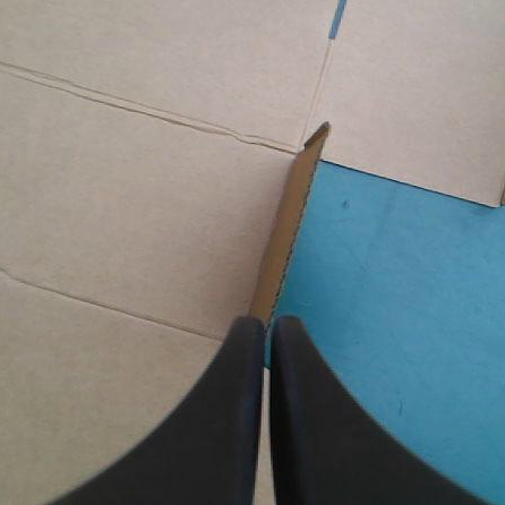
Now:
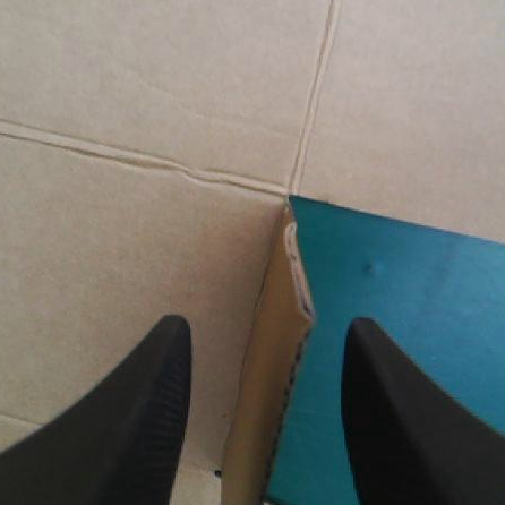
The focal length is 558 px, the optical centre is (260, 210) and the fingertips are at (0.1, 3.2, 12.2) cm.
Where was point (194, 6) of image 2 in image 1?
[249, 40]
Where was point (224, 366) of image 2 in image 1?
[248, 265]
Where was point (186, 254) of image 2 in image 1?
[230, 189]
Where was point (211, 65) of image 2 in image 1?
[256, 73]
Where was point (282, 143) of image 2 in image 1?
[296, 121]
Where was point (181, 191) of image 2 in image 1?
[231, 149]
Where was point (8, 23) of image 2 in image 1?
[136, 42]
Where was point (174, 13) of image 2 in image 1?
[237, 43]
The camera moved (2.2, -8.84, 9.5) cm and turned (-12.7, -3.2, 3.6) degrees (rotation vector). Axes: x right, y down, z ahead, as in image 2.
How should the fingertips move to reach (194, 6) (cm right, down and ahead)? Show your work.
Match in image 1: (249, 40)
Lens distortion: small
Corrected for the turn = (249, 40) rotated by (12.7, 3.2, -3.6) degrees = (265, -107)
Disparity in y = -107 - 6 = -113 px
Pixels from centre = -107 - 210 = -317 px
Depth = (focal length × move down - pixels from centre × move ahead) / disparity = (558 × (-8.84) - (-317) × 9.5) / (-113) = (-4932.72 - (-3011.5)) / (-113) = -1921.22 / (-113) = 17.0 cm
Right of the camera = (x - centre x) × depth / focal length = (194 - 260) × 17.0 / 558 = -2.0 cm
Down from the camera = (y - centre y) × depth / focal length = (6 - 210) × 17.0 / 558 = -6.2 cm
From the fingertips = (right, down, depth) - fingertips = (-2.0, -6.2, 17.0) - (0.1, 3.2, 12.2) = (-2.1, -9.4, 4.8) cm
Between the fingers? no
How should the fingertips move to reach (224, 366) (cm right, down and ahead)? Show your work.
Match in image 1: (248, 265)
Lens distortion: small
Corrected for the turn = (248, 265) rotated by (12.7, 3.2, -3.6) degrees = (279, 140)
Disparity in y = 140 - 366 = -226 px
Pixels from centre = 140 - 210 = -70 px
Depth = (focal length × move down - pixels from centre × move ahead) / disparity = (558 × (-8.84) - (-70) × 9.5) / (-226) = (-4932.72 - (-665)) / (-226) = -4267.72 / (-226) = 18.9 cm
Right of the camera = (x - centre x) × depth / focal length = (224 - 260) × 18.9 / 558 = -1.2 cm
Down from the camera = (y - centre y) × depth / focal length = (366 - 210) × 18.9 / 558 = 5.3 cm
From the fingertips = (right, down, depth) - fingertips = (-1.2, 5.3, 18.9) - (0.1, 3.2, 12.2) = (-1.3, 2.1, 6.7) cm
Between the fingers? no
